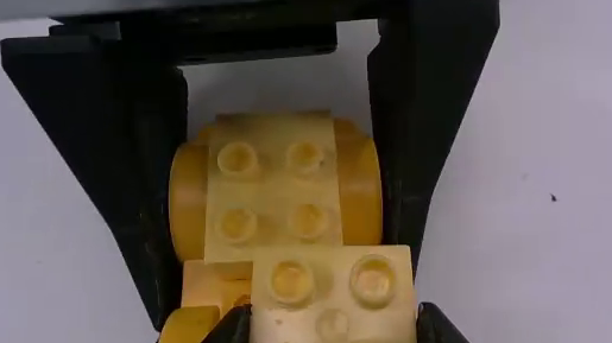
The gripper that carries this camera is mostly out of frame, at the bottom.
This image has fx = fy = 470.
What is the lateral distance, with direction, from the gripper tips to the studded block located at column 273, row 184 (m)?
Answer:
Roughly 0.015 metres to the left for the studded block located at column 273, row 184.
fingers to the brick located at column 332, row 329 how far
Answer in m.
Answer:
I'd put it at 0.007 metres.
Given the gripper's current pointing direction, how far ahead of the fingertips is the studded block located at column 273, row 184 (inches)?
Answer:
1.1 inches in the pointing direction.
